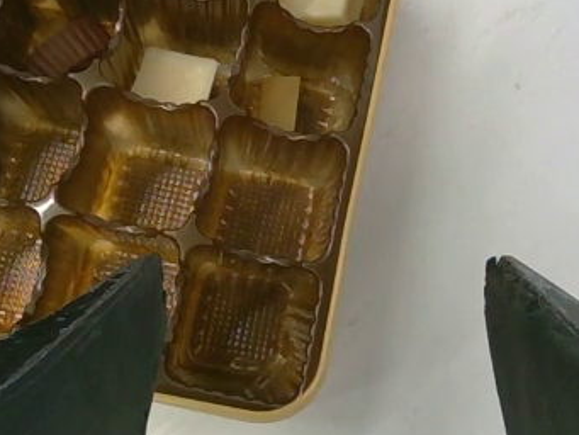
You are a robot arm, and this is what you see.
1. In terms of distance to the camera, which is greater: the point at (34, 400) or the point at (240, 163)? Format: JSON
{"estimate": "point at (240, 163)"}
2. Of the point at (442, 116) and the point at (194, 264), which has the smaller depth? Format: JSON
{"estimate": "point at (194, 264)"}
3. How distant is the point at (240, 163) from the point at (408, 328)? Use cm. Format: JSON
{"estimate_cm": 8.7}
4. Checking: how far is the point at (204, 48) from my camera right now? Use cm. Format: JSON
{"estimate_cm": 26.5}
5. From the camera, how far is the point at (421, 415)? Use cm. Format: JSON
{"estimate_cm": 26.4}
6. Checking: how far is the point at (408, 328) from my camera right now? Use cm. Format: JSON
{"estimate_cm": 27.2}
